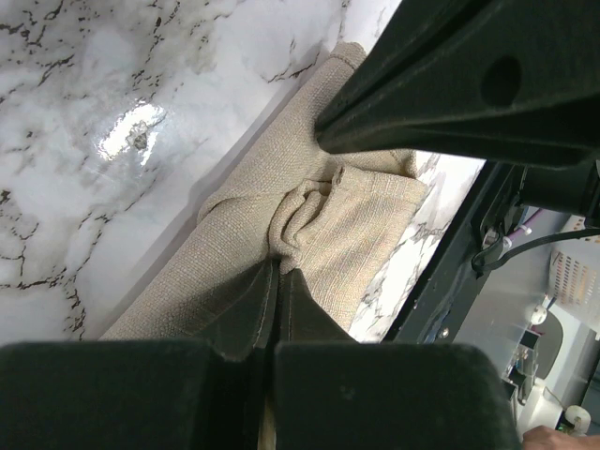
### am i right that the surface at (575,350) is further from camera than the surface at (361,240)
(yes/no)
yes

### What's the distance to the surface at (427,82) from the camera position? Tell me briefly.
Approximately 7.9 centimeters.

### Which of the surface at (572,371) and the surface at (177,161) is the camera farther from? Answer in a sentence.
The surface at (572,371) is further away.

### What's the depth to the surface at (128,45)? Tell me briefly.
Close to 9.6 centimeters.

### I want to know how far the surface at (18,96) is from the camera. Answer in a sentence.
The surface at (18,96) sits about 8.3 centimeters away.

